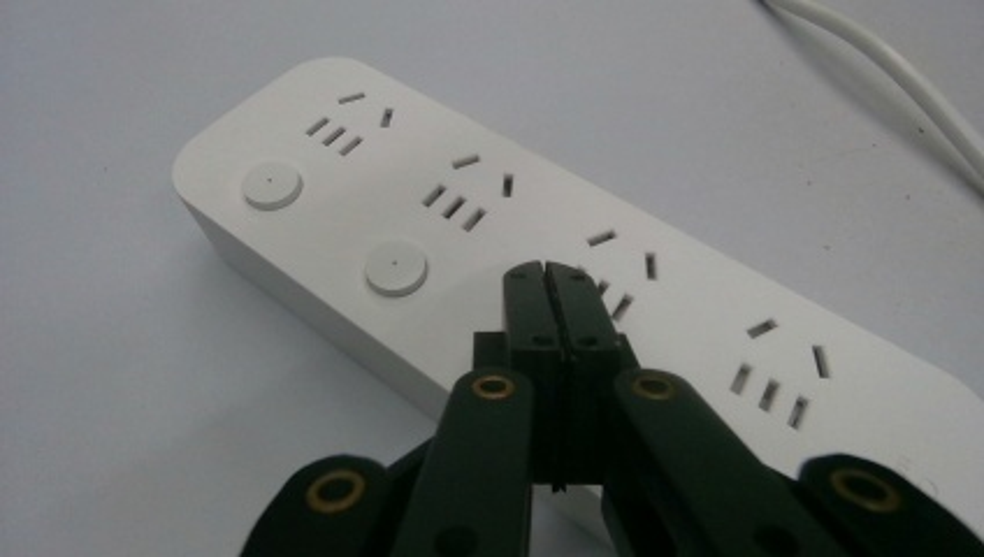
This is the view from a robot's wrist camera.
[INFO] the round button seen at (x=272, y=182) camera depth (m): 0.129
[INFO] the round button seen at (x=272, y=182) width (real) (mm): 15
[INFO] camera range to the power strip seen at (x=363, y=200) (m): 0.129
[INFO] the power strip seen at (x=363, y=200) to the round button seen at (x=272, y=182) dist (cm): 2.4
